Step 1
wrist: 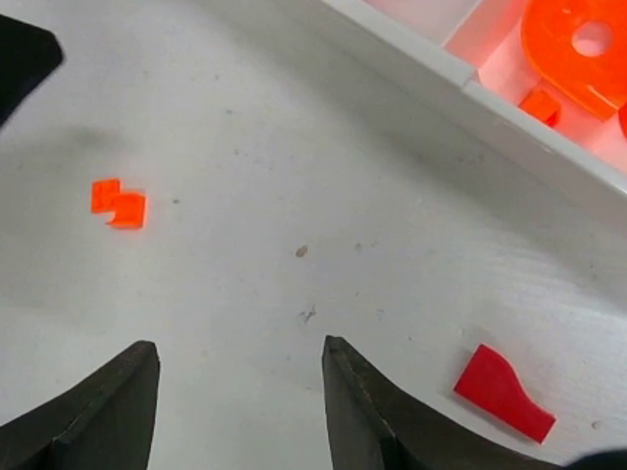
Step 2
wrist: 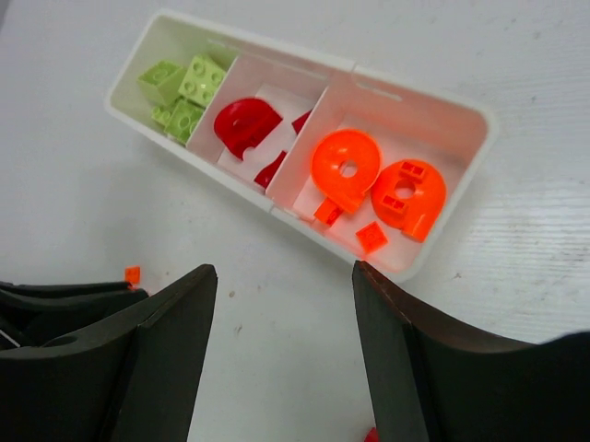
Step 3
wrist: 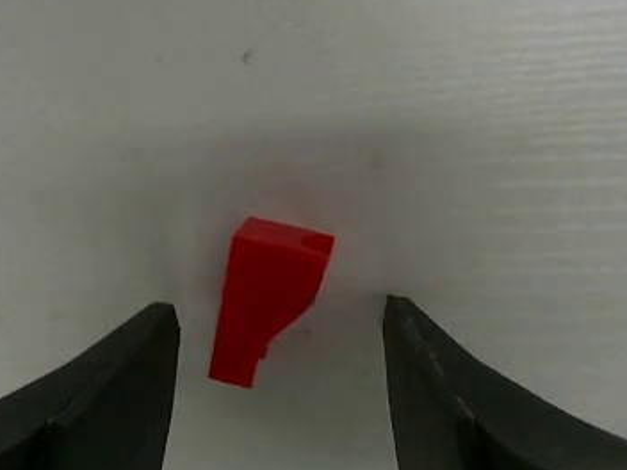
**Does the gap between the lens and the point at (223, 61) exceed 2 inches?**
yep

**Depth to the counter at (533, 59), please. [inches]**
about 5.3 inches

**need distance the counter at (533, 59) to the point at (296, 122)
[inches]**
about 1.9 inches

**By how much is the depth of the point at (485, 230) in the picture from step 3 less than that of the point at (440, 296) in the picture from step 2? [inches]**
2.9 inches

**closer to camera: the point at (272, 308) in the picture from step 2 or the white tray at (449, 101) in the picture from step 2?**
the white tray at (449, 101) in the picture from step 2

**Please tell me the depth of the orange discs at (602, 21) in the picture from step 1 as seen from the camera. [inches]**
about 8.2 inches

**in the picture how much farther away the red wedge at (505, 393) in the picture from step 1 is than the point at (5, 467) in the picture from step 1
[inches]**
about 5.2 inches

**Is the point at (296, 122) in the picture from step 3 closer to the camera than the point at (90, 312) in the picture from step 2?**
yep

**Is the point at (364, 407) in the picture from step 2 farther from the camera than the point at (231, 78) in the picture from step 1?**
nope

